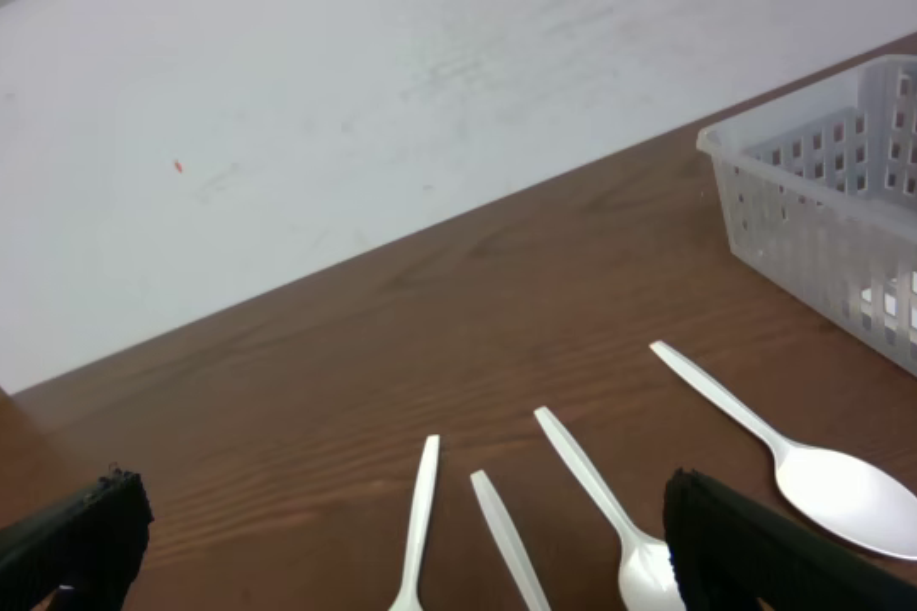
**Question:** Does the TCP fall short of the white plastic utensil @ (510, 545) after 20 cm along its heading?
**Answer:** no

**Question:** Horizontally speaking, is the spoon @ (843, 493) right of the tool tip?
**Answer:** yes

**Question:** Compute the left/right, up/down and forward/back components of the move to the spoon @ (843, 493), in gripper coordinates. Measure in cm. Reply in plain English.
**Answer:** Using the gripper's own axes, the move from the fingertips to the spoon @ (843, 493) is 18.0 cm to the right, 9.2 cm down and 9.5 cm forward.

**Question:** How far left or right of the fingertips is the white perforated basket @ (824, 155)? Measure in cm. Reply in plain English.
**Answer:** Roughly 27.4 cm to the right.

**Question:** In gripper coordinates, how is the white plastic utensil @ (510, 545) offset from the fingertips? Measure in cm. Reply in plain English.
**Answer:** The gripper should go 5.4 cm to the right, 14.8 cm down and 11.7 cm forward.

